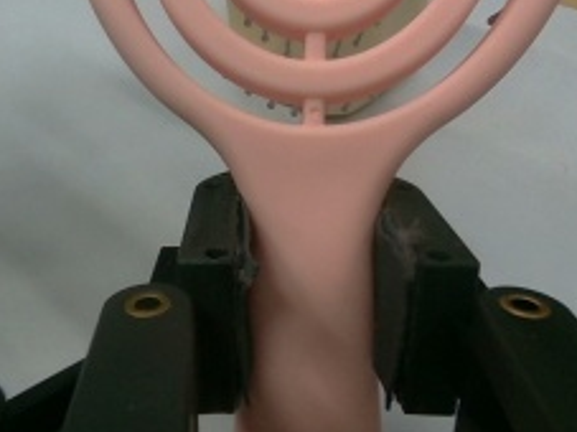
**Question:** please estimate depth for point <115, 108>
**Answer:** It's roughly 299 mm from the lens.

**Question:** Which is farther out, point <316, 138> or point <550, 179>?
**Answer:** I'd go with point <550, 179>.

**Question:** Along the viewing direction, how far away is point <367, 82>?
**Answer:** 72 mm, roughly.

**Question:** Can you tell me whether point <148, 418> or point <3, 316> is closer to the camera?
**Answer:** Pretty sure it's point <148, 418>.

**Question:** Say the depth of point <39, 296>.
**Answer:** It's roughly 219 mm from the lens.

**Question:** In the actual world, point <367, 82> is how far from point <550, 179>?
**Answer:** 213 mm

